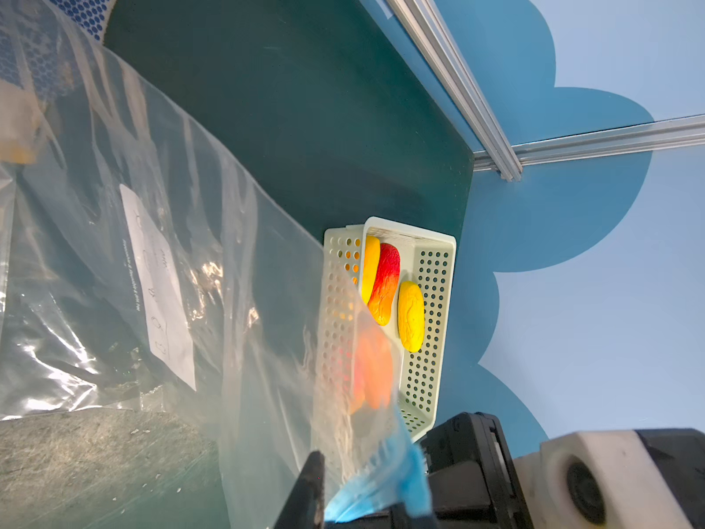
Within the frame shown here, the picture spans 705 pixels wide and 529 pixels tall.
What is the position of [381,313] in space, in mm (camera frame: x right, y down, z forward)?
(43, 70, 437)

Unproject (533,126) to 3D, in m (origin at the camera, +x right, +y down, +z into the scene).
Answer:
(0.352, -0.248, 0.590)

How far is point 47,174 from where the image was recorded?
0.700ft

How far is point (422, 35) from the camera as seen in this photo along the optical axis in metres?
0.39

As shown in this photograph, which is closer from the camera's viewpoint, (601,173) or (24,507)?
(24,507)

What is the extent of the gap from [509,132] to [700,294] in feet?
1.35

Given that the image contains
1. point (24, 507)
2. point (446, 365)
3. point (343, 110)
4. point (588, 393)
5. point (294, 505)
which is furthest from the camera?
point (446, 365)

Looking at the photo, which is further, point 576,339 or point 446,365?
point 446,365

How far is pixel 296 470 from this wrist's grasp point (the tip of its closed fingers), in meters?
0.37

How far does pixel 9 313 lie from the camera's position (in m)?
0.21

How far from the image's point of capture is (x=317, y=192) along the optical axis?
1.261ft

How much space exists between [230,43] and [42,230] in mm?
217

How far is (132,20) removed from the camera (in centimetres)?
24.3

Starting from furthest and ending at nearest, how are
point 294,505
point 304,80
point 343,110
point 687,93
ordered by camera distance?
1. point 687,93
2. point 343,110
3. point 304,80
4. point 294,505

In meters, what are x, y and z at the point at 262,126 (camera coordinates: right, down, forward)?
(-0.095, -0.135, 0.326)

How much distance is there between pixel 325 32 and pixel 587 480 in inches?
17.42

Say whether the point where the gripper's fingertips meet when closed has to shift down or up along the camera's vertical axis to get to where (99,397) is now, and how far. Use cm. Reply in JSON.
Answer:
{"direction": "down", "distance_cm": 4.7}

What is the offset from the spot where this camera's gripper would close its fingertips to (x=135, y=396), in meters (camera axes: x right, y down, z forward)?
(-0.198, 0.054, 0.171)

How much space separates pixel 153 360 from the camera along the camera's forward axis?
27.0cm

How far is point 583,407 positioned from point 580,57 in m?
0.56

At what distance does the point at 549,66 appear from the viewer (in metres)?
0.47

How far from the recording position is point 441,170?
602mm

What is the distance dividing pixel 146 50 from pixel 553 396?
0.77 meters

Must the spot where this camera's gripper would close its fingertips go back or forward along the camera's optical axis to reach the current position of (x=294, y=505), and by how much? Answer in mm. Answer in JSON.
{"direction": "back", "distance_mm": 25}

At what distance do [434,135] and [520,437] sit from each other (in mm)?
603

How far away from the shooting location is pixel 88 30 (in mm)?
223

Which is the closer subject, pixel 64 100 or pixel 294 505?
pixel 294 505
